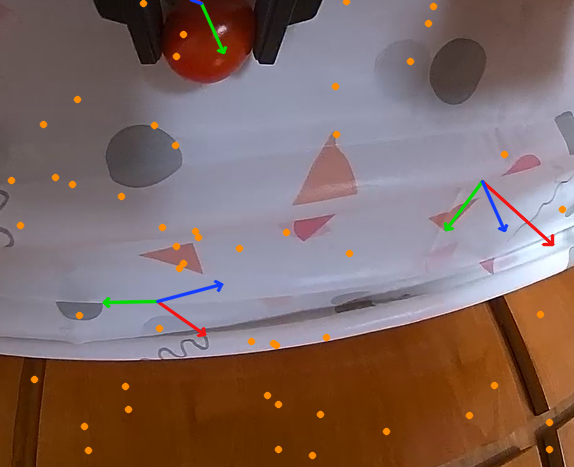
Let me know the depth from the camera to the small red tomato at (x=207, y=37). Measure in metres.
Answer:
About 0.096 metres
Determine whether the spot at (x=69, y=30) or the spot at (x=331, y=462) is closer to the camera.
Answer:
The spot at (x=69, y=30)
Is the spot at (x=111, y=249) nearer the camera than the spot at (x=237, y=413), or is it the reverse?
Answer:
The spot at (x=111, y=249)
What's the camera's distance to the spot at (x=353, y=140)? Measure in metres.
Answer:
About 0.158 metres
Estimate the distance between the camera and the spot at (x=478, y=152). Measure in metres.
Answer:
About 0.168 metres
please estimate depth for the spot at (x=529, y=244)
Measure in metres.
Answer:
About 0.297 metres
